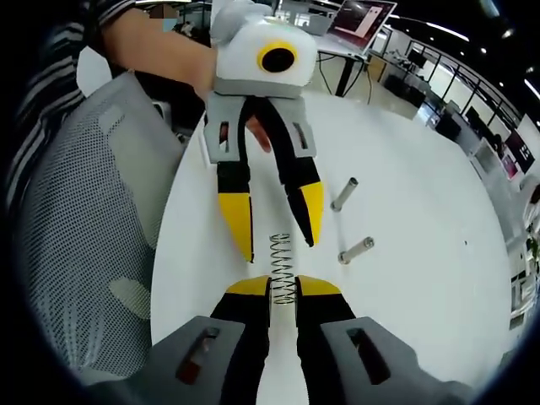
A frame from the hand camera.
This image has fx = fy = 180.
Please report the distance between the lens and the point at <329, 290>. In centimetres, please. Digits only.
8.2
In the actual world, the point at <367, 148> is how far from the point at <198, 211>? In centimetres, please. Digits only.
33.1
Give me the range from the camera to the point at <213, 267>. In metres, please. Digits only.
0.174
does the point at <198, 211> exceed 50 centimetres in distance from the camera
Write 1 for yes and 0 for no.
0
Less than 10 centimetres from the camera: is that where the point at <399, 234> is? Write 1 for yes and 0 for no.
0
